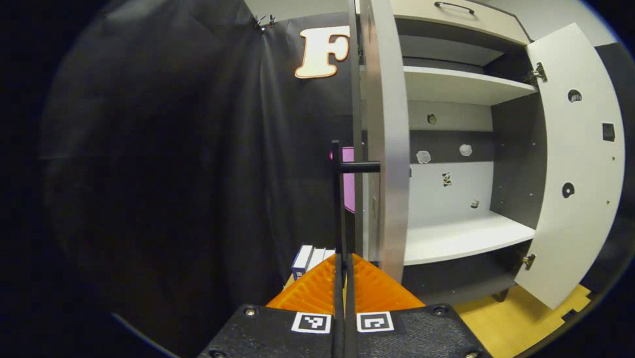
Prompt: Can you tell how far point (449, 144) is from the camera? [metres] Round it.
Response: 0.57 metres

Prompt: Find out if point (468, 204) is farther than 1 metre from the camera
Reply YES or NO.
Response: NO

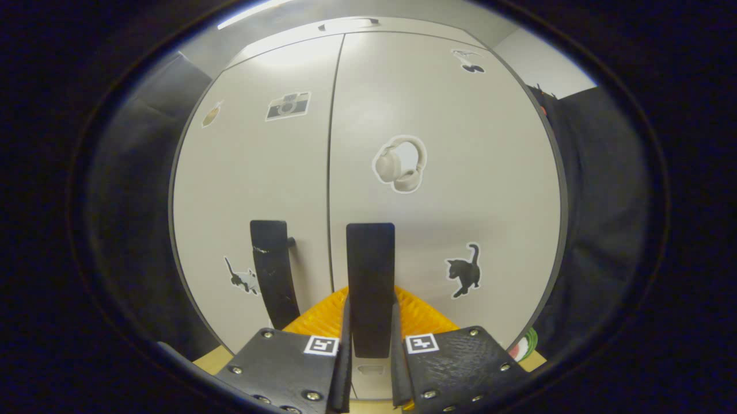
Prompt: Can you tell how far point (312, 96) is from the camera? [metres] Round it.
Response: 0.15 metres

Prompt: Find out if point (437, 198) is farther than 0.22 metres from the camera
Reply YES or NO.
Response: NO

